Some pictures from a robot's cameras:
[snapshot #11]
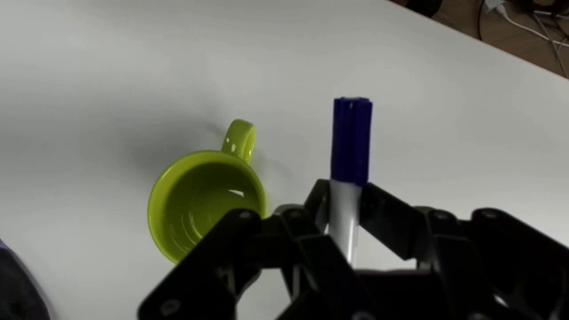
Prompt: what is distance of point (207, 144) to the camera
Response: approx. 13.2 inches

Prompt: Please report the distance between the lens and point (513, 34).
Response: approx. 45.8 inches

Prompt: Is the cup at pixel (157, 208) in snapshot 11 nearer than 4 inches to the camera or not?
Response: no

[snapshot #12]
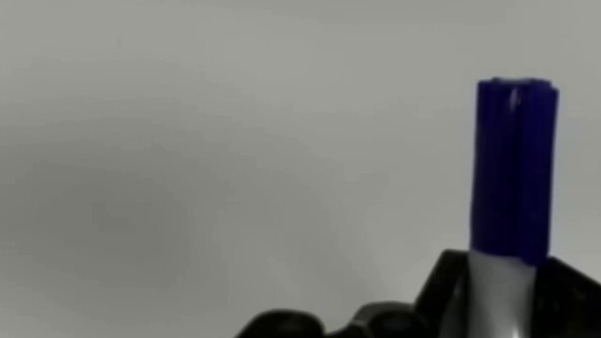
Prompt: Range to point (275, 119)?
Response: approx. 12.5 inches

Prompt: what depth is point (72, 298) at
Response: approx. 12.1 inches

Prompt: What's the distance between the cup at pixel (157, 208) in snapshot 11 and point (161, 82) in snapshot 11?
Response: approx. 6.3 inches

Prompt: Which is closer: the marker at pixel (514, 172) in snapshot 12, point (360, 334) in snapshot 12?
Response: point (360, 334) in snapshot 12

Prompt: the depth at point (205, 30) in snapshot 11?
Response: approx. 13.9 inches

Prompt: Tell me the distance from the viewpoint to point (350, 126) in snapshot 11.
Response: approx. 6.0 inches

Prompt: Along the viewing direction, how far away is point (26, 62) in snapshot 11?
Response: approx. 13.6 inches

